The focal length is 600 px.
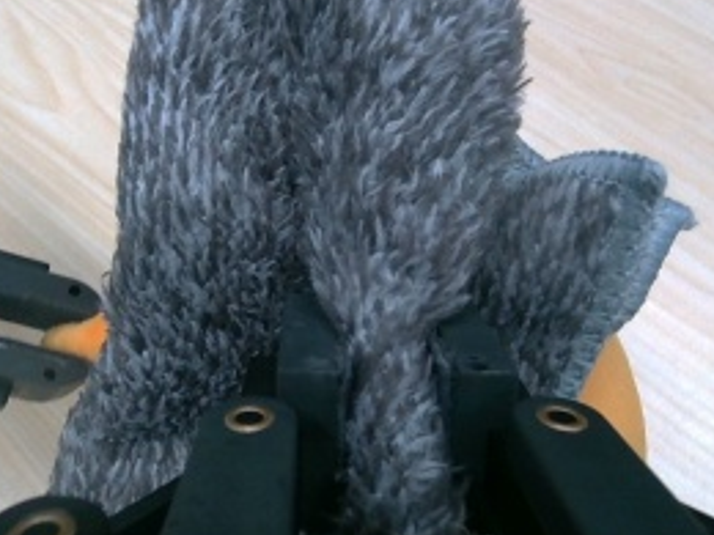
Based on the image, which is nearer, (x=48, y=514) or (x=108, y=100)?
(x=48, y=514)

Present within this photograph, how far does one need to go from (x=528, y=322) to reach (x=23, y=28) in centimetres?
29.3

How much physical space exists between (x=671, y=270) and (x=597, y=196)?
0.577ft

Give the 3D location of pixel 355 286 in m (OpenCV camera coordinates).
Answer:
(0.000, 0.003, 0.087)

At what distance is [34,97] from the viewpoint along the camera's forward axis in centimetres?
26.6

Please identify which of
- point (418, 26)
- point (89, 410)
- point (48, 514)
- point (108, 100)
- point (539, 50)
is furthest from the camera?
point (539, 50)

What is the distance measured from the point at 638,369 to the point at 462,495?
17.0 centimetres

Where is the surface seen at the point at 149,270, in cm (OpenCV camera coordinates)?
(-3.3, 0.0, 9.2)

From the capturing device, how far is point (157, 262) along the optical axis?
9.2 cm

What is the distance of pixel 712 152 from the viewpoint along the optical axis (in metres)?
0.27

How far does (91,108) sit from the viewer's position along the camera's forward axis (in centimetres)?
26.5

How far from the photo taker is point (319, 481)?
0.262 feet

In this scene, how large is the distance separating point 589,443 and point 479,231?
0.03 metres

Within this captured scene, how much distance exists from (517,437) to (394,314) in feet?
0.08

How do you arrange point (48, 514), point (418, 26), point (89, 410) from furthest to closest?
1. point (89, 410)
2. point (418, 26)
3. point (48, 514)

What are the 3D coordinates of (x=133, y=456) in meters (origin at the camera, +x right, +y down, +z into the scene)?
(-0.038, 0.032, 0.097)

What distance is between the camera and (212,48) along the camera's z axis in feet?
0.28

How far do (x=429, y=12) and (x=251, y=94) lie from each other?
2.7cm

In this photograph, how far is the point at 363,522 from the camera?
8.0 cm

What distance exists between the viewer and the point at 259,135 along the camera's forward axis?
0.09 meters

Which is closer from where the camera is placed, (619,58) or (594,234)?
(594,234)

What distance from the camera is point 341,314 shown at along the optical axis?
88 mm

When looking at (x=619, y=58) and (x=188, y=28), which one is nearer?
(x=188, y=28)
